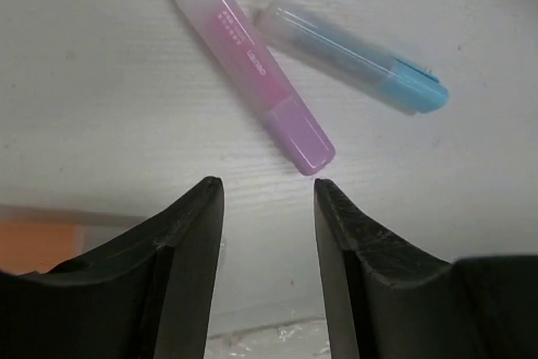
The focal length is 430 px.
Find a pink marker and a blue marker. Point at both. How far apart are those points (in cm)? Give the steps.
Pink marker: at (255, 68), depth ≈ 21.9 cm
Blue marker: at (351, 56), depth ≈ 23.7 cm
Difference in the image plane ≈ 5.3 cm
Depth difference = 23.7 − 21.9 = 1.8 cm
Total distance = √(difference in the image plane² + depth difference²) = √(5.3² + 1.8²) = 5.6 cm
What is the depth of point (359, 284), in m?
0.064
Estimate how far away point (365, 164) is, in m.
0.264
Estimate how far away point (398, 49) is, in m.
0.251
